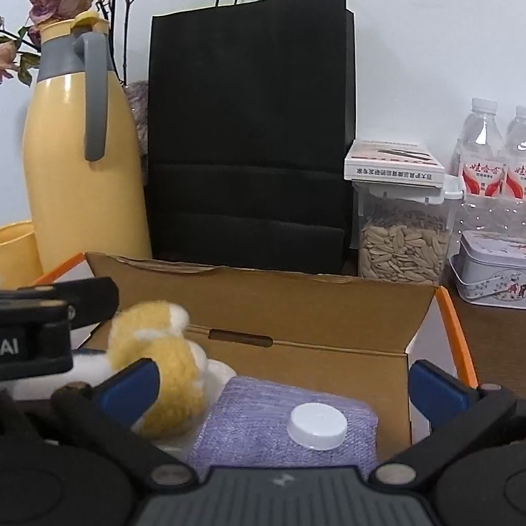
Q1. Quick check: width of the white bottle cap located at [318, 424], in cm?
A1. 2.9 cm.

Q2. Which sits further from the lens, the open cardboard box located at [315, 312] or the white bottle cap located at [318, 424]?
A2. The open cardboard box.

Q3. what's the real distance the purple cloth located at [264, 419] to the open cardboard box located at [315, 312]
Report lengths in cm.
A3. 13.1 cm.

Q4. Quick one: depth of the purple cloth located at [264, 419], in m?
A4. 0.192 m.

